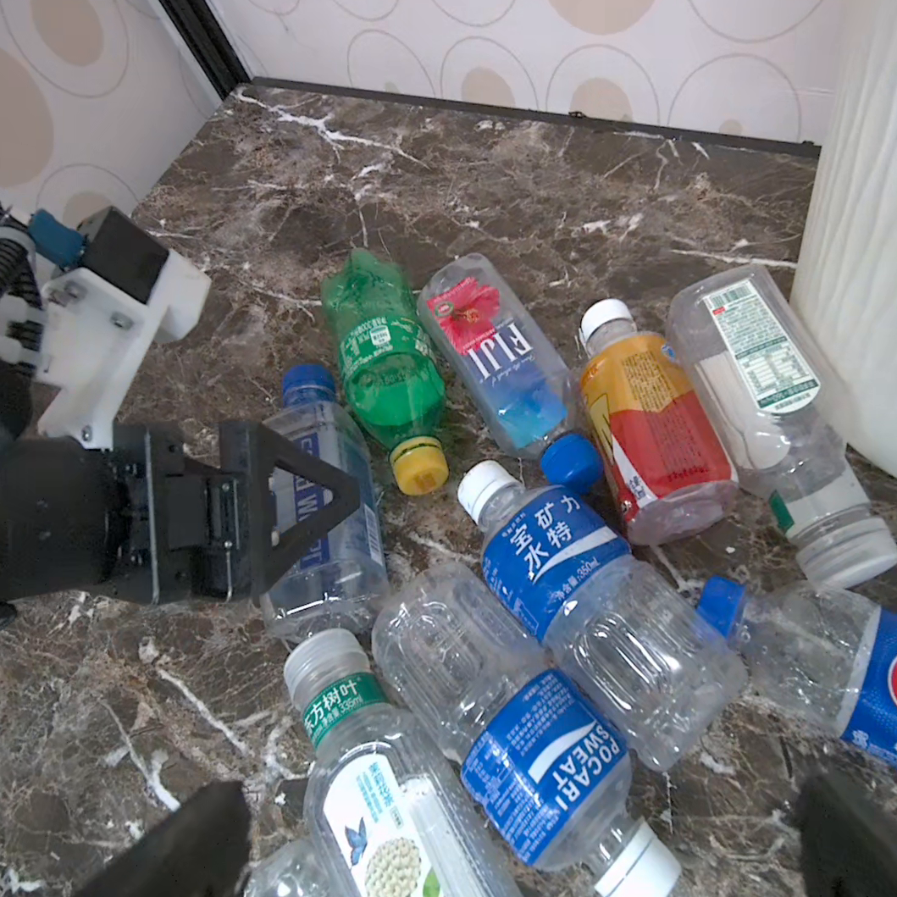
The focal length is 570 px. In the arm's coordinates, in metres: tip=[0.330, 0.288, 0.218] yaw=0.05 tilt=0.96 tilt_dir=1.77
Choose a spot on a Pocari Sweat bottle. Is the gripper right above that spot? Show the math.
Pocari Sweat bottle: at (545, 772)
Where the gripper would land: (595, 803)
Offset right in the image ≈ -0.019 m
Offset up in the image ≈ 0.010 m
Image right, in the arm's axes = (cos(yaw), sin(yaw)) = (cos(0.05), sin(0.05)) = (0.999, 0.050)
Image up, in the arm's axes = (-sin(yaw), cos(yaw)) = (-0.050, 0.999)
Move = offset right × image right + offset up × image up = -0.019 × (0.999, 0.050) + 0.010 × (-0.050, 0.999) = (-0.019, 0.009) m
Target = tip + move = (0.330, 0.288) + (-0.019, 0.009) = (0.311, 0.297) m
Length of the move = √((-0.019)² + 0.009²) = 0.021 m
Lined up (within 0.02 m)? 0.021 ≥ 0.02, so no
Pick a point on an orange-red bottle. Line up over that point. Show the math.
Orange-red bottle: at (658, 440)
Where the gripper would land: (595, 803)
Offset right in the image ≈ 0.041 m
Offset up in the image ≈ 0.145 m
Image right, in the arm's axes = (cos(yaw), sin(yaw)) = (cos(0.05), sin(0.05)) = (0.999, 0.050)
Image up, in the arm's axes = (-sin(yaw), cos(yaw)) = (-0.050, 0.999)
Move = offset right × image right + offset up × image up = 0.041 × (0.999, 0.050) + 0.145 × (-0.050, 0.999) = (0.034, 0.147) m
Target = tip + move = (0.330, 0.288) + (0.034, 0.147) = (0.364, 0.435) m
Length of the move = √(0.034² + 0.147²) = 0.151 m
Lined up before the move (within 0.02 m)? 0.151 ≥ 0.02, so no
